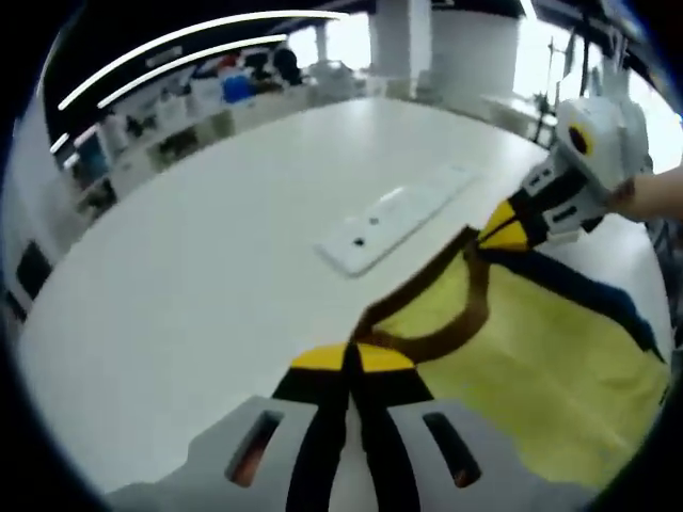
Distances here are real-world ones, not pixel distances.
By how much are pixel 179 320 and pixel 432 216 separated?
28.1 centimetres

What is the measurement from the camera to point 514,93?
242.7 centimetres

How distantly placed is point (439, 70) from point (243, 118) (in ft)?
12.53

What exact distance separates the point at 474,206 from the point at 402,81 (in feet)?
11.88

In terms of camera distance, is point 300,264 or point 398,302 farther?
point 300,264

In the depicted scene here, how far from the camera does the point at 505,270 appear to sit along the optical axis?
171mm

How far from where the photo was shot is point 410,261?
0.20 meters

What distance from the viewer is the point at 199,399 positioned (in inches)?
4.43

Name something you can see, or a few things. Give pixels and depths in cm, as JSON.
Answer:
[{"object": "worktop", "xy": [213, 267], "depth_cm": 20.1}]

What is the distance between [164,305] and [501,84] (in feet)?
15.49

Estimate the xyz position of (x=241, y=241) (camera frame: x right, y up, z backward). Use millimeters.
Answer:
(-117, 9, -225)

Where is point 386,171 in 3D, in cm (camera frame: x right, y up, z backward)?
(5.3, 11.4, -31.4)

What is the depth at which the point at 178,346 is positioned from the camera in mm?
141

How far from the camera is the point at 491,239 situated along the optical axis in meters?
0.17

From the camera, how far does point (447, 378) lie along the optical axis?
0.12 meters

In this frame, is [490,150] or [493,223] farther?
[490,150]

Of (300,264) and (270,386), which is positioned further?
(300,264)

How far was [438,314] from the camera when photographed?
0.499ft
